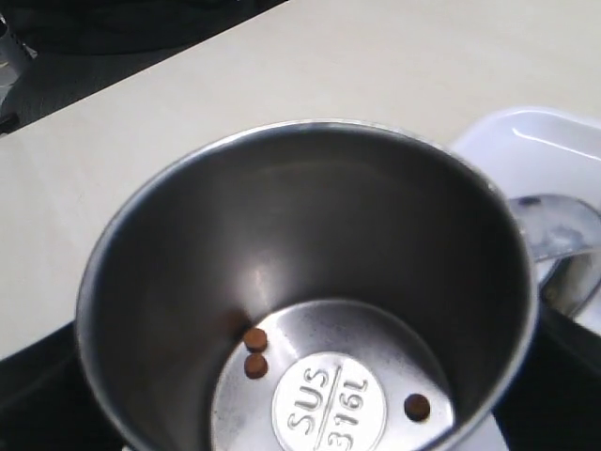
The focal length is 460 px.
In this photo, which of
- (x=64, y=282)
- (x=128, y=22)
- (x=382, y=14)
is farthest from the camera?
(x=128, y=22)

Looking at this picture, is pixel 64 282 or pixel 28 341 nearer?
pixel 28 341

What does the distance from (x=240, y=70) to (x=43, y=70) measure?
721 millimetres

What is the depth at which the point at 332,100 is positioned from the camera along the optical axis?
31.8cm

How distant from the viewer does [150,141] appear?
319 millimetres

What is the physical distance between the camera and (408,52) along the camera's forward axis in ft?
1.139

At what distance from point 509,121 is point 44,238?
272mm

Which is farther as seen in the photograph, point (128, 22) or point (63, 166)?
point (128, 22)

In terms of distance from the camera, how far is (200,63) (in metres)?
0.390

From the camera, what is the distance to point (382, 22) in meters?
0.389

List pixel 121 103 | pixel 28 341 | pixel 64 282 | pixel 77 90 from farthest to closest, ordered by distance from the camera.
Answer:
pixel 77 90
pixel 121 103
pixel 64 282
pixel 28 341

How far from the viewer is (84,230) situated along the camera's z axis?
0.264 meters

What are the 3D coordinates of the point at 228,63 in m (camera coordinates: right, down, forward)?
(-0.059, -0.119, 0.383)

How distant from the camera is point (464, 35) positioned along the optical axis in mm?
350

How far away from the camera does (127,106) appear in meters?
0.358

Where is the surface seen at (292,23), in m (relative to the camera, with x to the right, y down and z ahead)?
(-0.006, -0.166, 0.418)

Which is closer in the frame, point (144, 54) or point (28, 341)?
point (28, 341)

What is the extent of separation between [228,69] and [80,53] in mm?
717

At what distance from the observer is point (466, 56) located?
32.8cm

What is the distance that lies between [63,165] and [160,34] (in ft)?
2.267

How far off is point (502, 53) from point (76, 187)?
0.298m

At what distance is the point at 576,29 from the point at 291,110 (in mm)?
209

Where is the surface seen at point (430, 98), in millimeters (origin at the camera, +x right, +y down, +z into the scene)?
(84, -71, 300)
